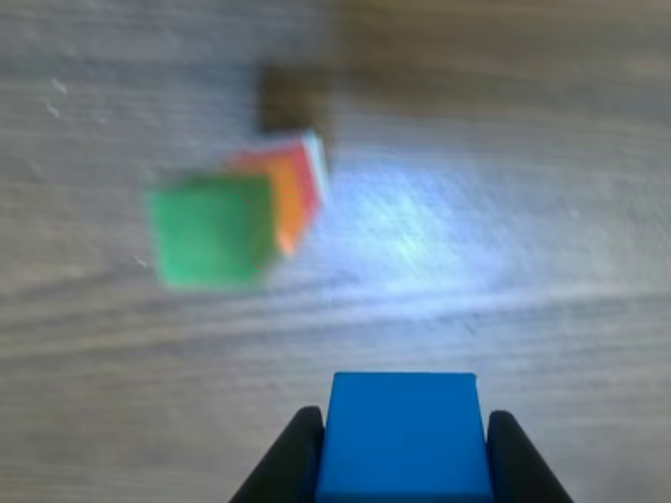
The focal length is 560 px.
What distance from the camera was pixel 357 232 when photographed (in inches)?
9.95

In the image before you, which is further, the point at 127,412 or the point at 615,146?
the point at 127,412

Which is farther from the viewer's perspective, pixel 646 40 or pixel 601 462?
pixel 601 462

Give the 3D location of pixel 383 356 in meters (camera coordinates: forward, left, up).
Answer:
(0.273, -0.024, -0.051)

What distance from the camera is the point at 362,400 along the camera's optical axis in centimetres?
9.4

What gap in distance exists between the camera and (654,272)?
0.784ft

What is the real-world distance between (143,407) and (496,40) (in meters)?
0.247

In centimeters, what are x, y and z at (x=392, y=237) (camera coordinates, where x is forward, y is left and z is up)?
(25.2, -2.6, 0.6)

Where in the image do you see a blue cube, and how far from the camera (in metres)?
[402,452], 0.084 metres

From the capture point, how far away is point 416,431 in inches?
3.43

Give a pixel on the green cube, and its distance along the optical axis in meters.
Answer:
[211, 234], 0.149 meters

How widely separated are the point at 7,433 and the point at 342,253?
214 millimetres

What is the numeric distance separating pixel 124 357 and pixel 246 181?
0.171 meters

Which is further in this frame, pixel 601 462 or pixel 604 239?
pixel 601 462

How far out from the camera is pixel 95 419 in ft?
1.015

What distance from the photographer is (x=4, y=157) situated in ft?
0.866

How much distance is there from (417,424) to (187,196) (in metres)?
0.087

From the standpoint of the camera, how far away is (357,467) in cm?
8.1

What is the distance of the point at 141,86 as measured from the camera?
24.5 centimetres
